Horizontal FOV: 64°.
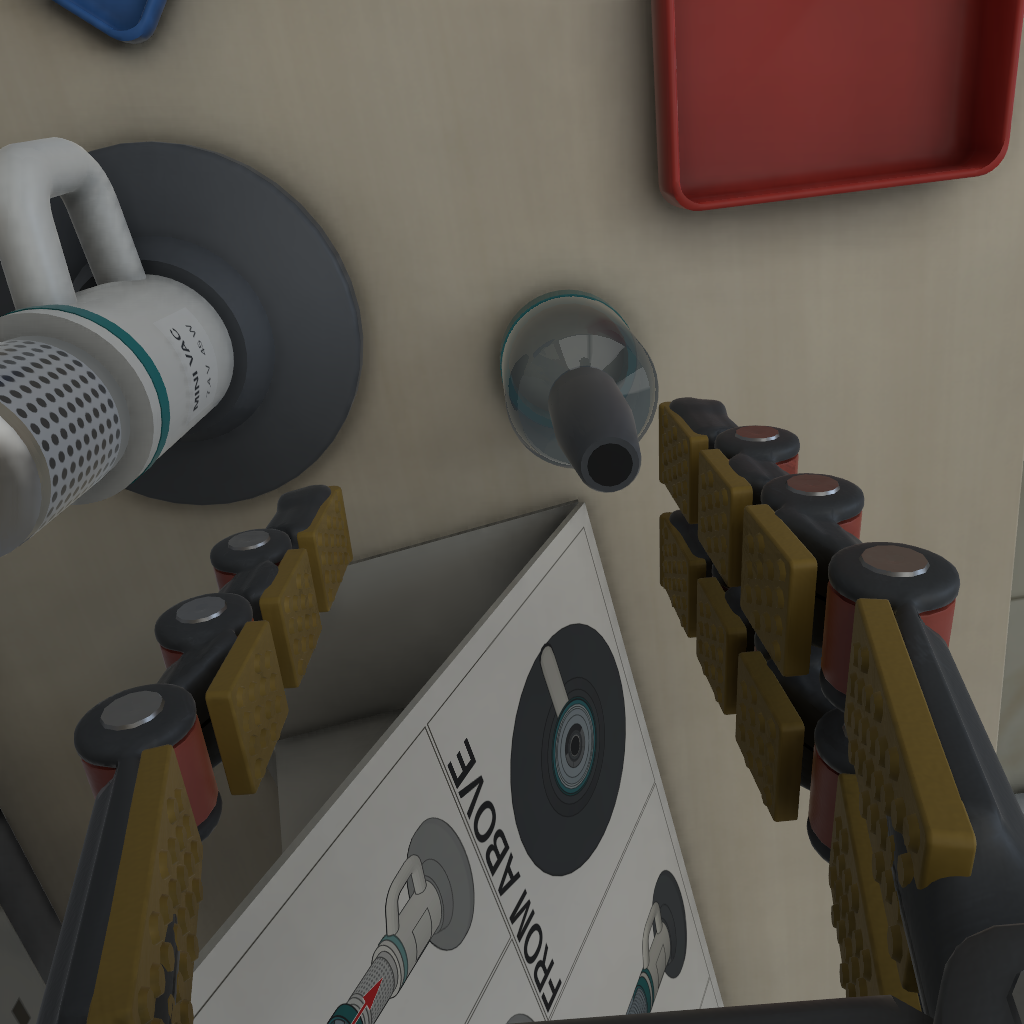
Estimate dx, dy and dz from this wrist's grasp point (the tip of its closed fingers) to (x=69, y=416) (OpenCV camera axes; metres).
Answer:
(-0.107, -0.030, 0.033)

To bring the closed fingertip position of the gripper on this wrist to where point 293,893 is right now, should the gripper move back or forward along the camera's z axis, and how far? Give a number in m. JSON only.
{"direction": "forward", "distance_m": 0.047}

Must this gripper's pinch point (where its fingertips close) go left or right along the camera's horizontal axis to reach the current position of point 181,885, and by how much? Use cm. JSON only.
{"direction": "left", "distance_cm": 3.6}

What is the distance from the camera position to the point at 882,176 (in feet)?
1.008

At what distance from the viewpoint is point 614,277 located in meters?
0.333

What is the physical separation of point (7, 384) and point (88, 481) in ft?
0.110

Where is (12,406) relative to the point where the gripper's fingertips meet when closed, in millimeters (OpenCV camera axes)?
(-111, -30, 16)

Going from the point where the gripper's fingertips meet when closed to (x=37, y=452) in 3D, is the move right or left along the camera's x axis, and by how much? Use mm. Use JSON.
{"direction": "left", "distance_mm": 106}

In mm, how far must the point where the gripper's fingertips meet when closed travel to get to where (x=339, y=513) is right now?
39

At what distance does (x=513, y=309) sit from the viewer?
1.106ft

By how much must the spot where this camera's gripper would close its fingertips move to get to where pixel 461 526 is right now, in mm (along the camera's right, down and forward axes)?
(-21, 0, 206)

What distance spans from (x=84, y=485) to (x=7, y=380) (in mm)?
33

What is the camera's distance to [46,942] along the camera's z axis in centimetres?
45.2

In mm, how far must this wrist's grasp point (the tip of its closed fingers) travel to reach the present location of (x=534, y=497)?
202

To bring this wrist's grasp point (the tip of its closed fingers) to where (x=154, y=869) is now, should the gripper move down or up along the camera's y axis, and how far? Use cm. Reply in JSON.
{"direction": "down", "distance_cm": 3.0}

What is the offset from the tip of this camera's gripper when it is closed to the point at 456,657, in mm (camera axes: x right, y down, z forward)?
(-17, 43, 112)

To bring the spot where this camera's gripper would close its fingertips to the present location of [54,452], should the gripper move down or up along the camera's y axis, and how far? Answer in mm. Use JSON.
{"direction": "up", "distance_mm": 20}

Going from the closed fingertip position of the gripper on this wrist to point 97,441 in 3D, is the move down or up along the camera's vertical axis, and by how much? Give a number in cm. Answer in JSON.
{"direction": "up", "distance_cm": 2.5}

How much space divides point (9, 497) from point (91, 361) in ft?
0.179

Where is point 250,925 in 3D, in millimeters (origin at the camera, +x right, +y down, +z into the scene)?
(-65, 103, 204)
